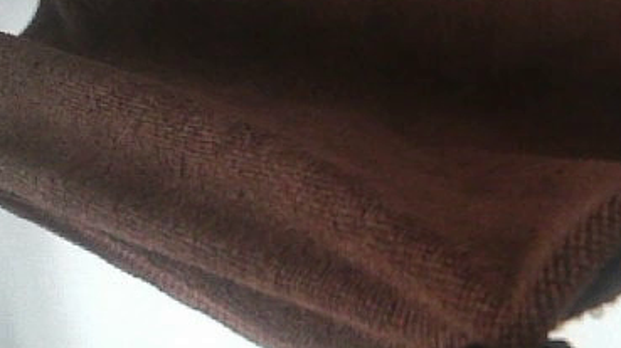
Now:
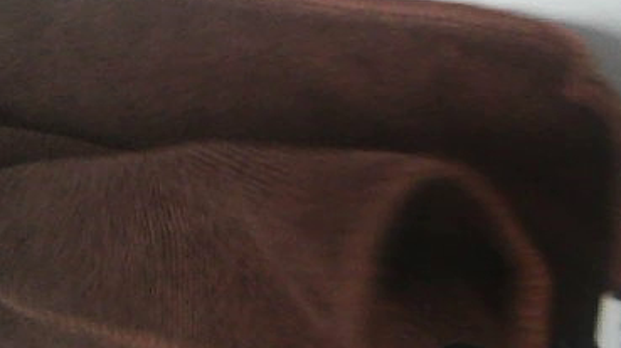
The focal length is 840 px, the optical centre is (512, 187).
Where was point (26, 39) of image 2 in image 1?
out of view
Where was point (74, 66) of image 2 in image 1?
out of view
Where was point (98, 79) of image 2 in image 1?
out of view
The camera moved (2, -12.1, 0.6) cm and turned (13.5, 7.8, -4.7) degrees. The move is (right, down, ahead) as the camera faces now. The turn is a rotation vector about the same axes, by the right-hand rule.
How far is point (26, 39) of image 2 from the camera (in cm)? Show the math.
Match in image 1: out of view, so can't triangulate
Estimated depth ~ 22.2 cm
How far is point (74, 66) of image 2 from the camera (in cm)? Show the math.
Match in image 1: out of view, so can't triangulate
Estimated depth ~ 21.6 cm
